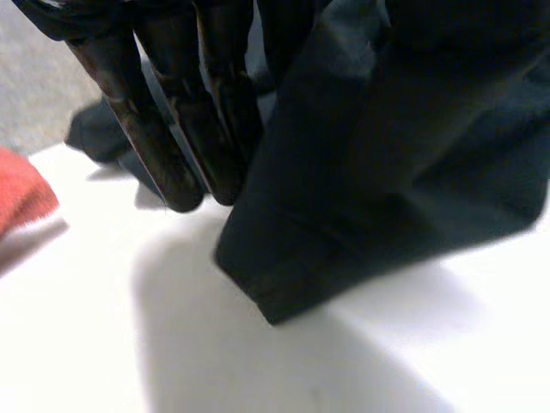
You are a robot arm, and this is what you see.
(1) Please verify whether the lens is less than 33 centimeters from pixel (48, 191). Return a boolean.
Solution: true
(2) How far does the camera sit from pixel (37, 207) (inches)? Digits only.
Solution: 7.3
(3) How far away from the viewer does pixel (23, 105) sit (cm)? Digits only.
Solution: 50.4
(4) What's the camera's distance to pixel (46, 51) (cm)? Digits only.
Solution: 50.2
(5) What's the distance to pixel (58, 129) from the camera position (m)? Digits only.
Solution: 0.537
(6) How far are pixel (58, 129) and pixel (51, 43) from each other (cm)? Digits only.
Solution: 12.6
